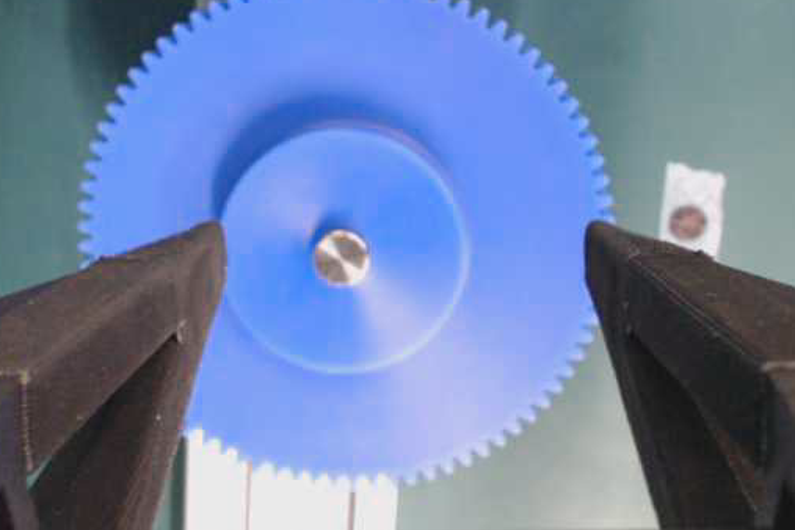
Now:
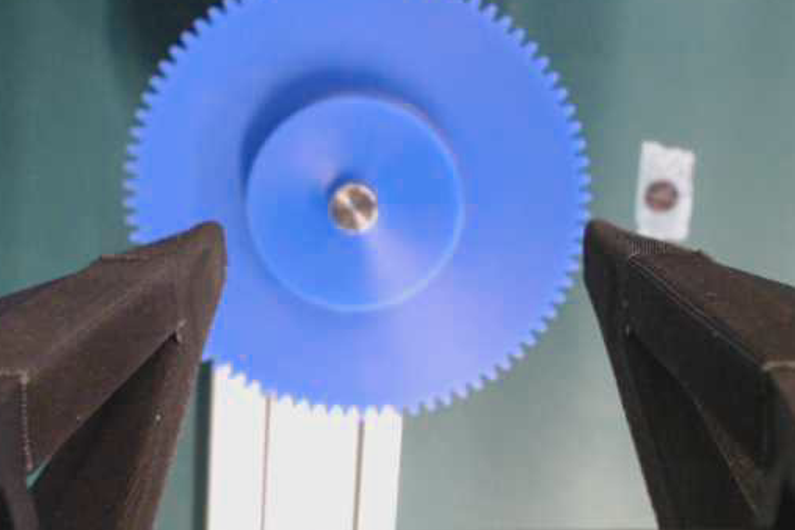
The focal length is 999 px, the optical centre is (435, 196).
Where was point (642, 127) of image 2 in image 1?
[665, 149]
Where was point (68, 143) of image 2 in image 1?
[22, 169]
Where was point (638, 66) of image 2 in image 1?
[661, 81]
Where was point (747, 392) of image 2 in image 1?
on the gripper
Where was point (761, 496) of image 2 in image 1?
on the gripper
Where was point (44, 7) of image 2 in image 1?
out of view
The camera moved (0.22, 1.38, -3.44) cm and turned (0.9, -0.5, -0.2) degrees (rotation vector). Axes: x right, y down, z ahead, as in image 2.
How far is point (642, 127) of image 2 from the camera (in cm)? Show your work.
Same point in image 1: (665, 149)
Lens distortion: small
With the camera's turn undone = (665, 149) rotated by (-0.9, 0.5, 0.2) degrees = (674, 165)
Parallax in y = 165 - 127 = 38 px
Pixels from centre = 165 - 196 = -31 px
Depth = (focal length * move down - pixels from centre * move ahead) / parallax = (999 * 1.38 - (-31) * (-3.44)) / 38 = (1378.62 - 106.64) / 38 = 1271.98 / 38 = 33.5 cm
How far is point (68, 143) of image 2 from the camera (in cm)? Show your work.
Same point in image 1: (22, 169)
Lens distortion: small
With the camera's turn undone = (22, 169) rotated by (-0.9, 0.5, 0.2) degrees = (32, 183)
Parallax in y = 183 - 143 = 40 px
Pixels from centre = 183 - 196 = -13 px
Depth = (focal length * move down - pixels from centre * move ahead) / parallax = (999 * 1.38 - (-13) * (-3.44)) / 40 = (1378.62 - 44.72) / 40 = 1333.9 / 40 = 33.3 cm
